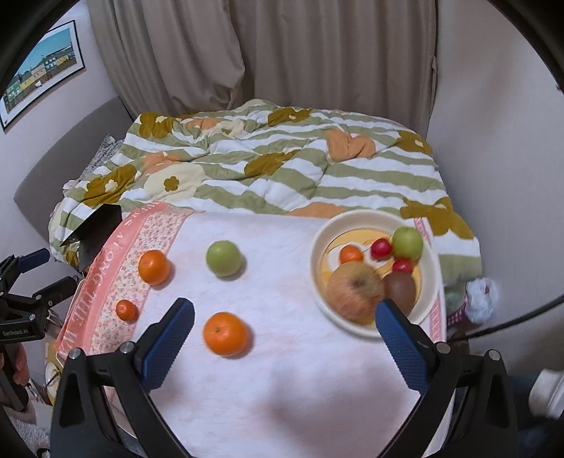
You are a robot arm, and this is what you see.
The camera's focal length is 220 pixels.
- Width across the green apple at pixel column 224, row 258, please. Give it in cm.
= 5.1
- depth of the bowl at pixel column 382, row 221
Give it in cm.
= 33.1
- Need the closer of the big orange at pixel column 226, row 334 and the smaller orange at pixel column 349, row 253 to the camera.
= big orange
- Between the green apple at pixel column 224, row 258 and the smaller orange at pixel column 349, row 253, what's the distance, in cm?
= 17.4
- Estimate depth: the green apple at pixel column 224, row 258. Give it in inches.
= 11.6
